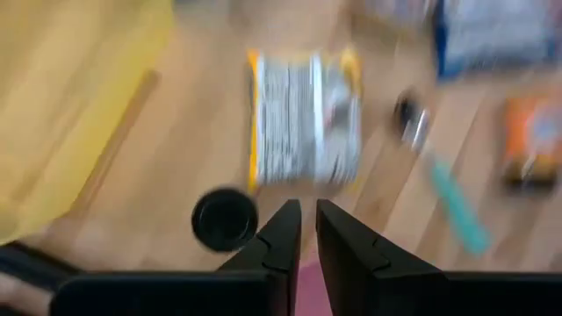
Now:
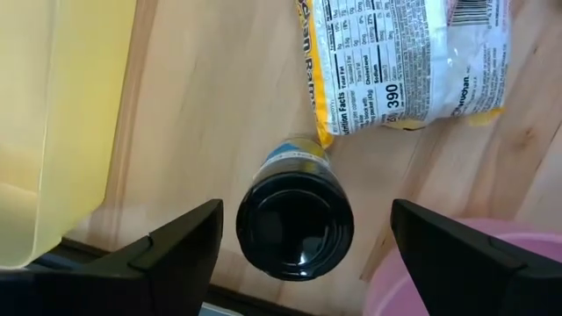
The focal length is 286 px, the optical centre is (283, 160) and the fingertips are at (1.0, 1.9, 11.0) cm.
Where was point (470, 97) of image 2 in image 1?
[339, 171]
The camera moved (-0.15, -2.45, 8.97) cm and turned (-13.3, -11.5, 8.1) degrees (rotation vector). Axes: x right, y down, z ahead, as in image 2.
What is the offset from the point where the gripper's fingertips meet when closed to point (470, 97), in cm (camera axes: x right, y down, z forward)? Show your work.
In image 1: (339, 171)
Lens distortion: small
Corrected for the turn = (339, 171) rotated by (13.3, 11.5, -8.1) degrees = (400, 89)
Disparity in x = 400 − 470 = -70 px
Pixels from centre = 400 − 283 = 117 px
Depth = (focal length × move right − pixels from centre × move ahead) ÷ disparity = (286 × (-0.15) − 117 × 8.97) ÷ (-70) = (-42.9 − 1049.49) ÷ (-70) = -1092.39 ÷ (-70) = 15.6 cm
Right of the camera = (x − centre x) × depth ÷ focal length = (470 − 283) × 15.6 ÷ 286 = 10.2 cm
Down from the camera = (y − centre y) × depth ÷ focal length = (97 − 160) × 15.6 ÷ 286 = -3.4 cm
From the fingertips = (right, down, depth) − fingertips = (10.2, -3.4, 15.6) − (1.0, 1.9, 11.0) = (9.2, -5.3, 4.6) cm
Is that point where the fingertips would close? no
